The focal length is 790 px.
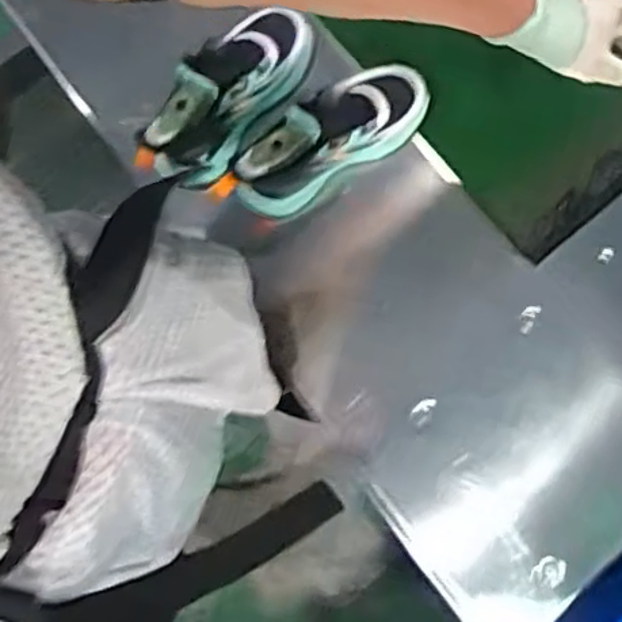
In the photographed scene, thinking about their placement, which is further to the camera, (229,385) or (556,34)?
(229,385)

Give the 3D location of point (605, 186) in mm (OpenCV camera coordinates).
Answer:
(298, -124, 763)

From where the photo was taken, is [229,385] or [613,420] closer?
[229,385]

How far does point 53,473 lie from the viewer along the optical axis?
47.1 centimetres

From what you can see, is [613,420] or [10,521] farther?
[613,420]

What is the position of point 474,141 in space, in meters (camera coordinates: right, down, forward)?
(0.172, -0.178, 0.810)

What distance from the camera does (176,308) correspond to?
1.818ft

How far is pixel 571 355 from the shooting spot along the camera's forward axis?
717 mm

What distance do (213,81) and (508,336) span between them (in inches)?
13.95

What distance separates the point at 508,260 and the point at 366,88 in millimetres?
215

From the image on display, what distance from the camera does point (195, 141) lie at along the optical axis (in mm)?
725

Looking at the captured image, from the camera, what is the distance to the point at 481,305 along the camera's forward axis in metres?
0.759

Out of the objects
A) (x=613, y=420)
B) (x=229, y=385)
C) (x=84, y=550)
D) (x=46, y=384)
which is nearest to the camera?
(x=46, y=384)

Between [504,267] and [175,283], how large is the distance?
1.105 feet

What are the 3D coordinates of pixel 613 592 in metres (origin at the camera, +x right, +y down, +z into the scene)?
(0.338, 0.310, 0.901)

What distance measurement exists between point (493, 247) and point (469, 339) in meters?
0.092

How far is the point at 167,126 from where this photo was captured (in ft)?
2.348

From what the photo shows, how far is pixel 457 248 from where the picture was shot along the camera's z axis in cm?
77.5

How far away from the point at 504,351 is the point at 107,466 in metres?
0.385

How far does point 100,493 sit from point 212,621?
1125 millimetres

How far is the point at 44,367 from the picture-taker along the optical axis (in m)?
0.422

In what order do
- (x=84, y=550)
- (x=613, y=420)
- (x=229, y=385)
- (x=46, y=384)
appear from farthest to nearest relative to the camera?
(x=613, y=420)
(x=229, y=385)
(x=84, y=550)
(x=46, y=384)

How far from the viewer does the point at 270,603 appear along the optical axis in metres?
1.507
